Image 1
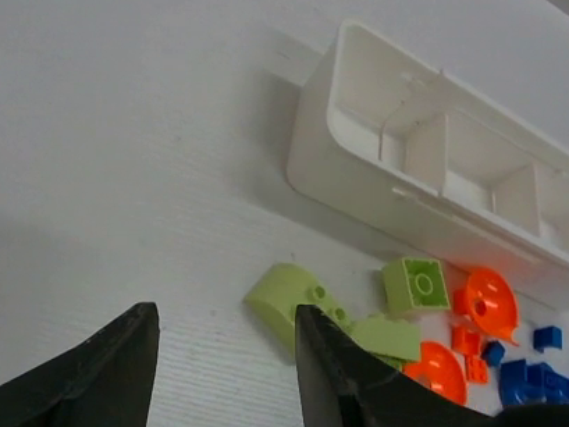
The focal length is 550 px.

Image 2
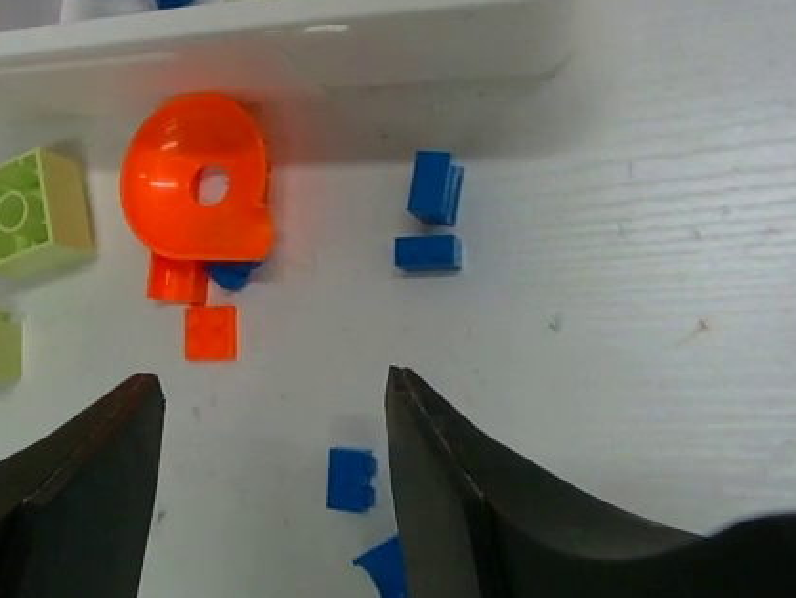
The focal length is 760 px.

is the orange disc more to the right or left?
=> Left
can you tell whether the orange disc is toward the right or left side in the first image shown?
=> Right
